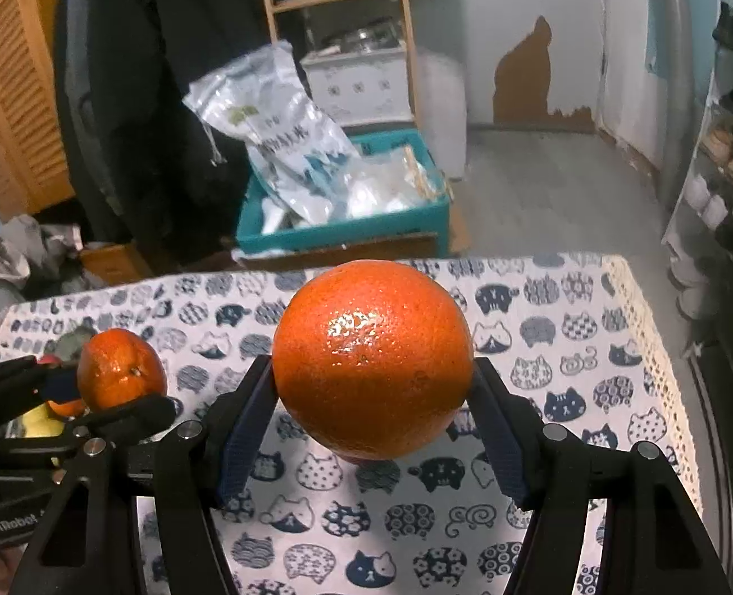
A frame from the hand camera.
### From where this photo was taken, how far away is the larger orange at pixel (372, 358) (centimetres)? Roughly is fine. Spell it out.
nine centimetres

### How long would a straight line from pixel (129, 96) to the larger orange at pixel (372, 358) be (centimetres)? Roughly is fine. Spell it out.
sixty-six centimetres

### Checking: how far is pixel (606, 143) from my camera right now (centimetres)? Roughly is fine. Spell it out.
one hundred twenty-seven centimetres

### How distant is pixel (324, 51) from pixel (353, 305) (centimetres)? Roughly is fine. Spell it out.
eighty centimetres

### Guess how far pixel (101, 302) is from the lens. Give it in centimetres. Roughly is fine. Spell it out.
forty-five centimetres

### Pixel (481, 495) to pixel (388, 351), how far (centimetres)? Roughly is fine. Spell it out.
twenty-four centimetres

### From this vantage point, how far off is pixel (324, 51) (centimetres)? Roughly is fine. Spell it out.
sixty-five centimetres

